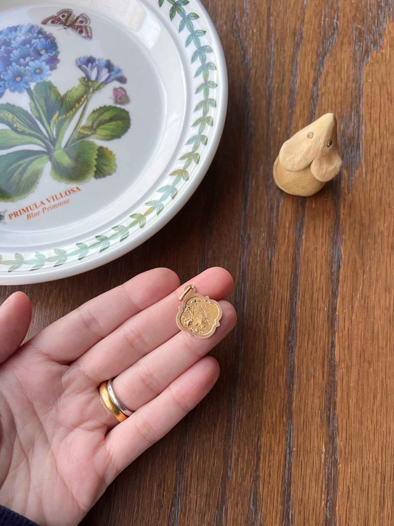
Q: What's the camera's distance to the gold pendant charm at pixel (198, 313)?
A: 27.9 cm
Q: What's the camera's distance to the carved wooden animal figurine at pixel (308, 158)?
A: 28.3 cm
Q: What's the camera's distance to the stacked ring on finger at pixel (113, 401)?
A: 28.6 cm
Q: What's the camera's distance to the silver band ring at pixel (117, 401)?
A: 28.6 cm
